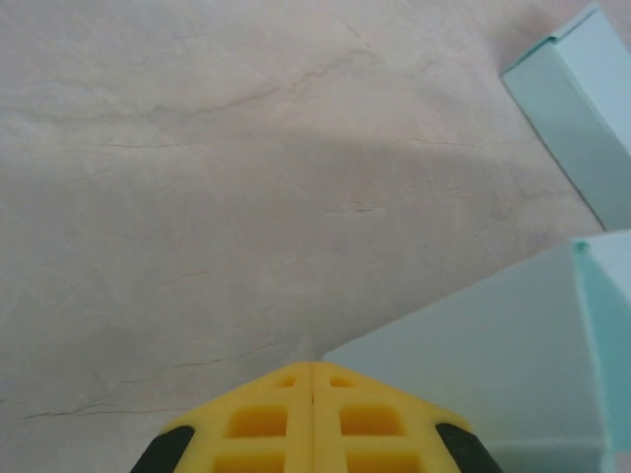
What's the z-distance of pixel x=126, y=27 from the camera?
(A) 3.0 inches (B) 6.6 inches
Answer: B
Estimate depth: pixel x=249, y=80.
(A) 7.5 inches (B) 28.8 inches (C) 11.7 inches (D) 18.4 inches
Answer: A
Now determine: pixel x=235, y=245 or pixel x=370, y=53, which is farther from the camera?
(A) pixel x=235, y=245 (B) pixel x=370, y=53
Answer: B
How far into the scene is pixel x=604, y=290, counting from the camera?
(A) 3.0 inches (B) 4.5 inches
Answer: A
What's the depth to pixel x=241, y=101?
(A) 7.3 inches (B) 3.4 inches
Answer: A
